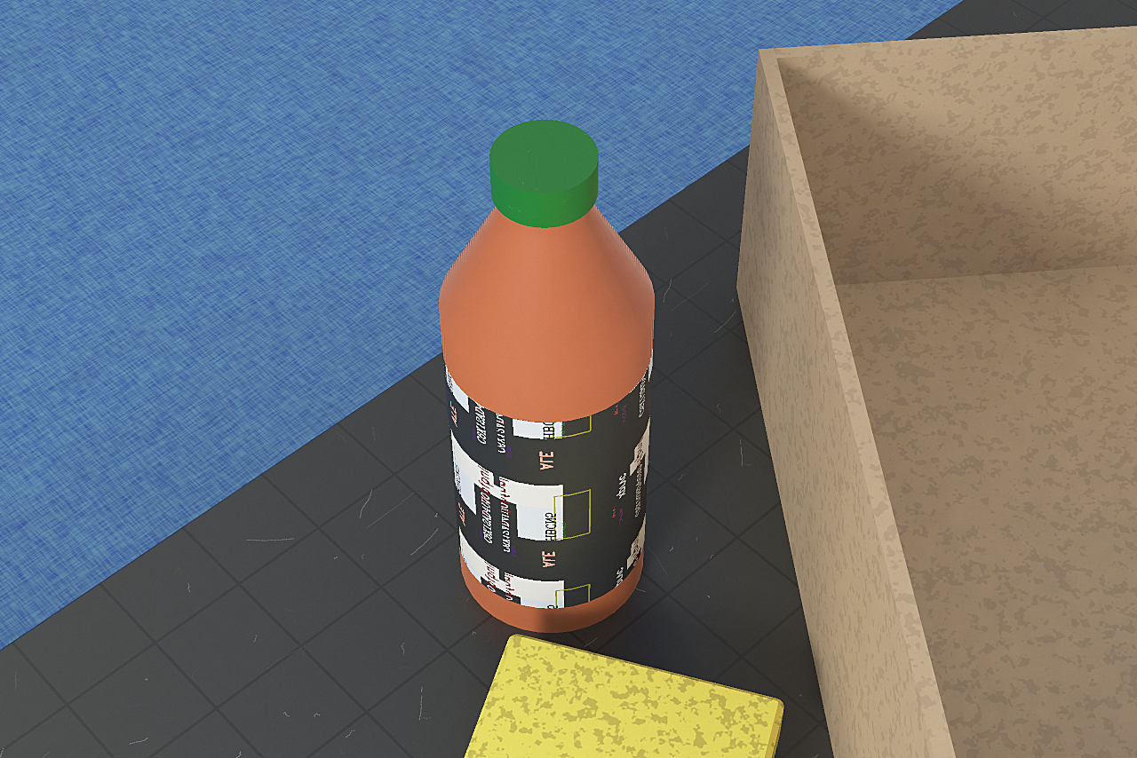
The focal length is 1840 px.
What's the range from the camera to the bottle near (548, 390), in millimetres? About 528 millimeters.
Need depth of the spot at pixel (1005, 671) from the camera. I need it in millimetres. About 610 millimeters.
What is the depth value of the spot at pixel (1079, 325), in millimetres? About 712 millimeters.
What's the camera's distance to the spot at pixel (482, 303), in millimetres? About 524 millimeters.
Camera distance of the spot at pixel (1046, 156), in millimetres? About 684 millimeters.
